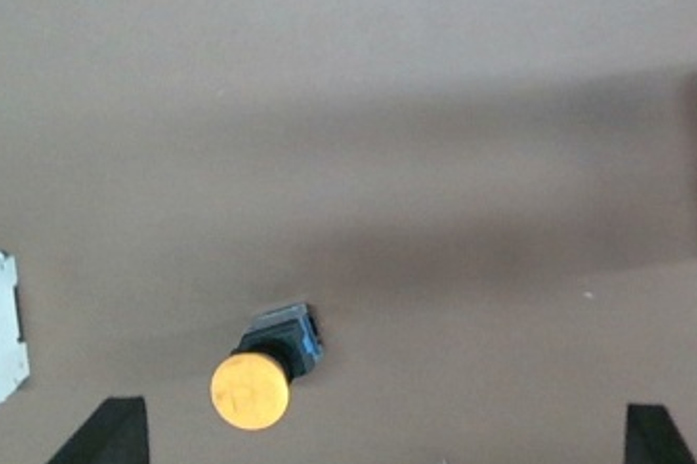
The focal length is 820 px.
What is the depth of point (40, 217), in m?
0.464
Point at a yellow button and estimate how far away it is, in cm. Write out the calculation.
Location: (248, 387)
Endpoints: (210, 391), (288, 391)
Size in the image = 288 - 210 = 78 px
Physical size ~ 3.8 cm
Depth = focal length * physical size / size in the image = 820 * 3.8 / 78 = 39.9 cm
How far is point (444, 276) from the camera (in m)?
0.469
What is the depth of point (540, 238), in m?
0.465
